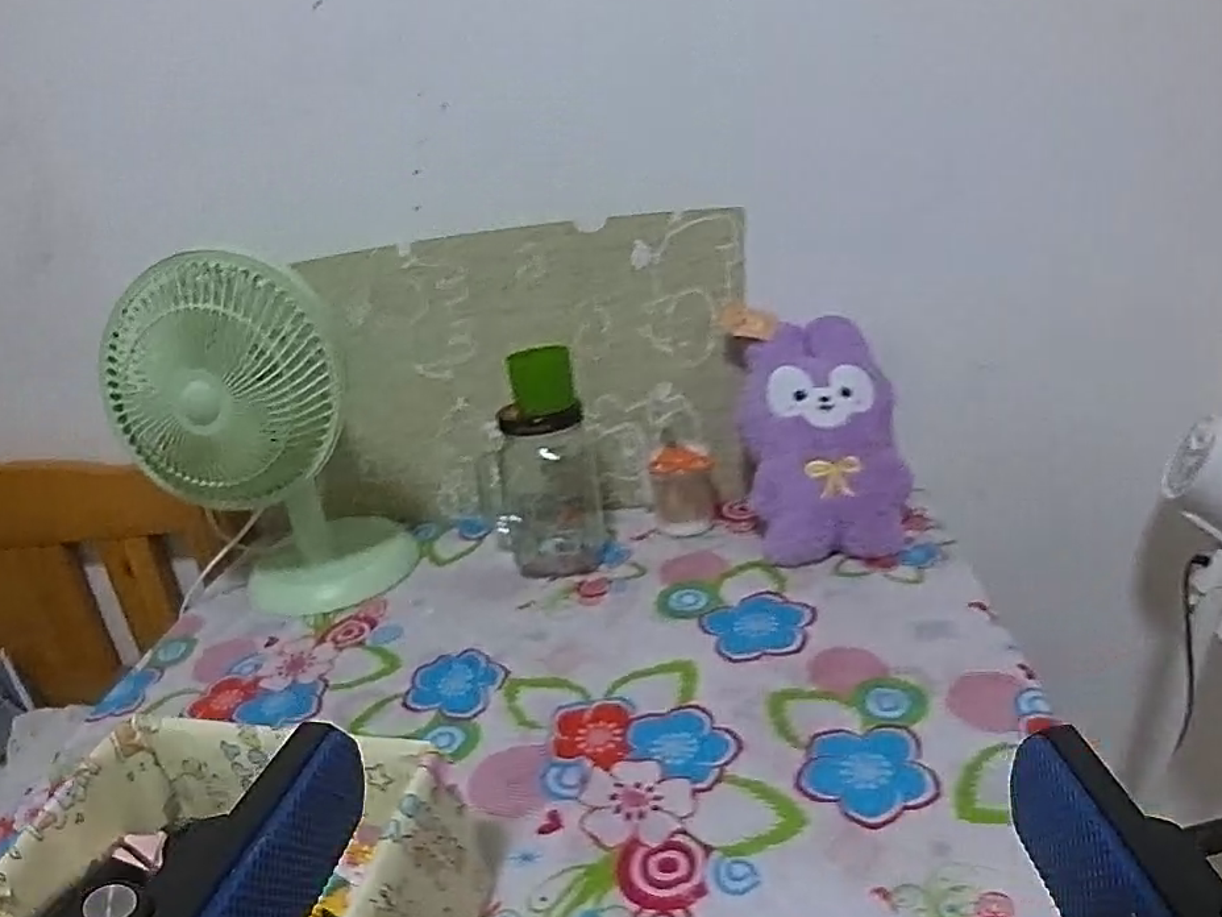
For a 6 inches opening, is the purple plush rabbit narrow enough? (yes/no) Answer: yes
camera to the purple plush rabbit distance pls
Tell me briefly. Answer: The camera is 26.1 inches from the purple plush rabbit.
whats closer to the camera the green desk fan or the green lid
Tell me briefly. Answer: Pretty sure it's the green desk fan.
